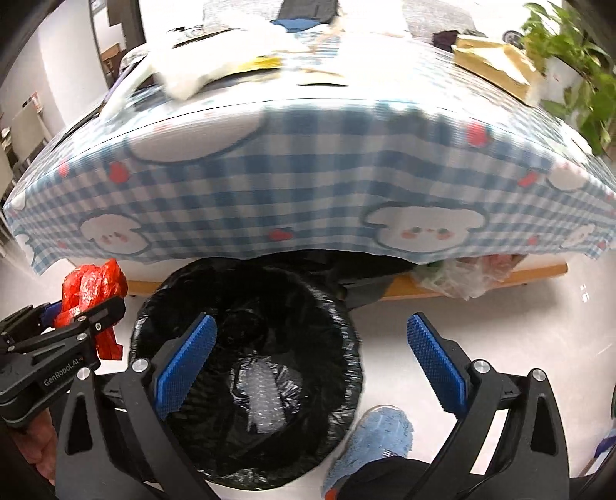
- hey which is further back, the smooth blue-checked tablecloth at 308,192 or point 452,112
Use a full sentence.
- For the smooth blue-checked tablecloth at 308,192 versus point 452,112, the deeper object is the smooth blue-checked tablecloth at 308,192.
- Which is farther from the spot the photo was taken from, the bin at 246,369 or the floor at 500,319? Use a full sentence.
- Checking the bin at 246,369 against the floor at 500,319, the farther from the camera turns out to be the floor.
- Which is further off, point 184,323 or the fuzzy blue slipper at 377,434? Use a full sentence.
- As for point 184,323 and the fuzzy blue slipper at 377,434, the farther away is the fuzzy blue slipper at 377,434.
